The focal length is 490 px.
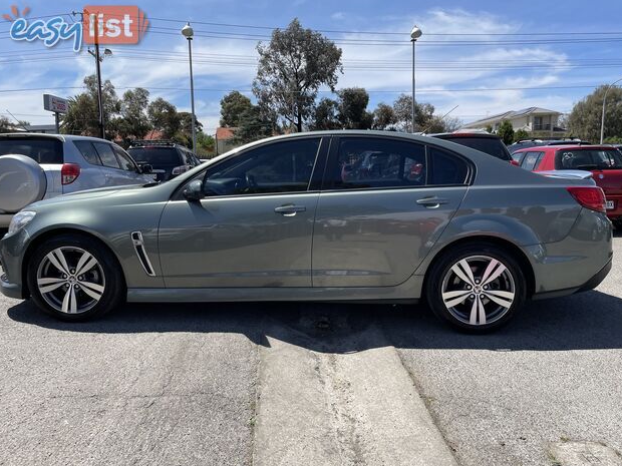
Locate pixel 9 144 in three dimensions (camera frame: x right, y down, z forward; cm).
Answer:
(-437, -128, 707)

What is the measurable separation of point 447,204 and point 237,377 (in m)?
2.06

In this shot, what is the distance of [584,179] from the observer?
4.02 meters

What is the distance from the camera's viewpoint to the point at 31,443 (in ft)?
8.16

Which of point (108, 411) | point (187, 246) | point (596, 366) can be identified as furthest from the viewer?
point (187, 246)

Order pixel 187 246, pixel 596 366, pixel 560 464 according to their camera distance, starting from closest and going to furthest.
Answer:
pixel 560 464 → pixel 596 366 → pixel 187 246

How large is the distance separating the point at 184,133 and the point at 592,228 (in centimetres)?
5928

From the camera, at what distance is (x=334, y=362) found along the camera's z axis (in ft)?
11.5

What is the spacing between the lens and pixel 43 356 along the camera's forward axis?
353 centimetres

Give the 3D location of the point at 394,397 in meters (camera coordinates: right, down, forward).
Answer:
(0.51, 1.00, 2.94)

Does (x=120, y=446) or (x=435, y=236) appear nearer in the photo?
(x=120, y=446)

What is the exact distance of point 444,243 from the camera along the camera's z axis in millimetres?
3826

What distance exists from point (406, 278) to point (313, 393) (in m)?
1.31

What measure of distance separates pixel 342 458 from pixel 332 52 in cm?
4122

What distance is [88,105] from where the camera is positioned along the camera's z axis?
40.9 m

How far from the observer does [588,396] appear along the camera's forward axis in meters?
2.94

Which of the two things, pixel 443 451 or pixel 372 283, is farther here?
pixel 372 283

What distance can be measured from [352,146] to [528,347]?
2092 mm

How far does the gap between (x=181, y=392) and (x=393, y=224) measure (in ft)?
6.46

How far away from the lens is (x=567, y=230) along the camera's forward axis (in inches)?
152

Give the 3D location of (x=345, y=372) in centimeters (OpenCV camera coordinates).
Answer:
(24, 96, 335)

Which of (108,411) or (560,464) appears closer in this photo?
(560,464)

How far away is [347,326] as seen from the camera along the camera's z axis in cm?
420
